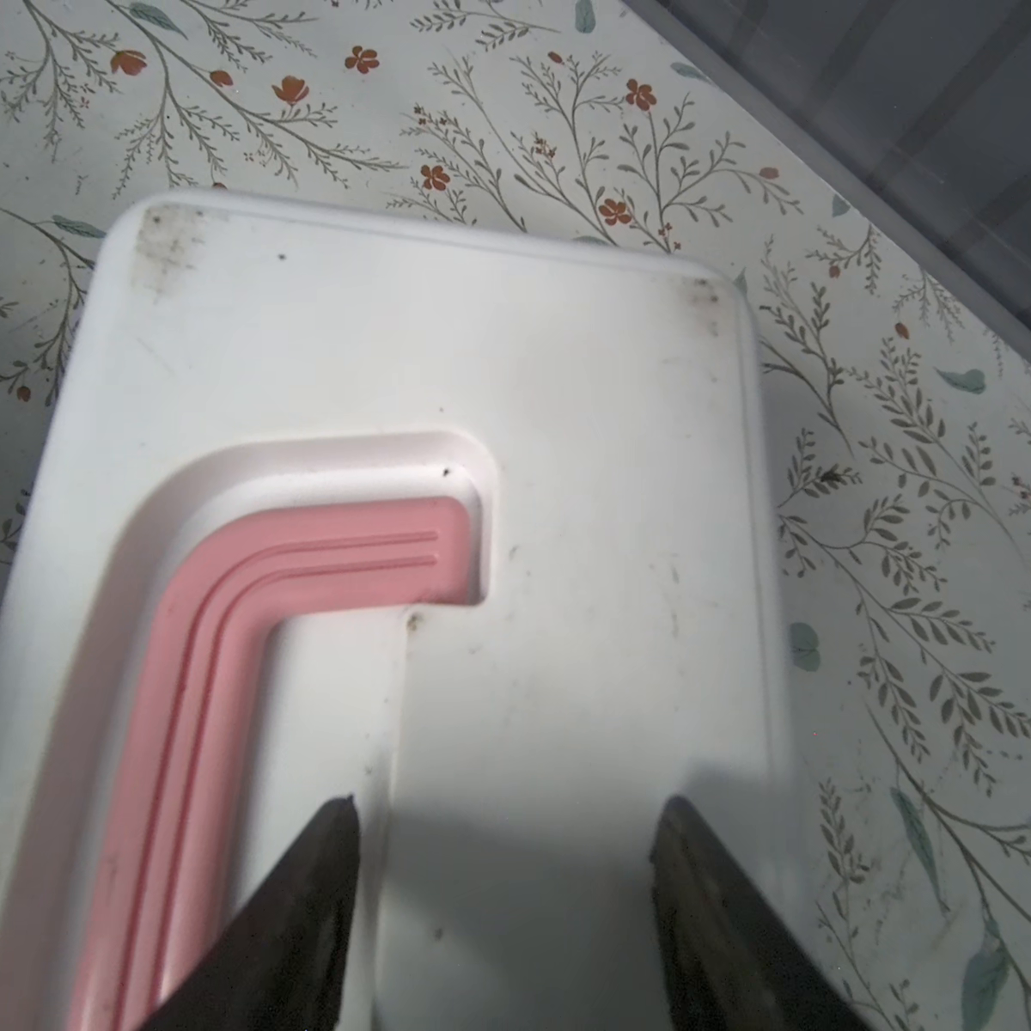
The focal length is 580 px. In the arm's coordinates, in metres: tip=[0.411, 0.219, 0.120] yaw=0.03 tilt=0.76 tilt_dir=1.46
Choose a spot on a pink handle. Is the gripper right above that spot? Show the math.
Pink handle: pixel (287, 564)
Where the gripper would land: (499, 833)
Offset right in the picture ~ -0.037 m
Offset up in the picture ~ 0.042 m
Picture right, in the arm's axes = (cos(yaw), sin(yaw)) = (cos(0.03), sin(0.03)) = (1.000, 0.030)
Picture up, in the arm's axes = (-sin(yaw), cos(yaw)) = (-0.030, 1.000)
Move = offset right * picture right + offset up * picture up = -0.037 * (1.000, 0.030) + 0.042 * (-0.030, 1.000) = (-0.038, 0.041) m
New position = tip + move = (0.411, 0.219) + (-0.038, 0.041) = (0.373, 0.260) m
Distance to move = sqrt((-0.038)**2 + 0.041**2) = 0.056 m
Lined up (within 0.02 m)? 0.056 >= 0.02, so no
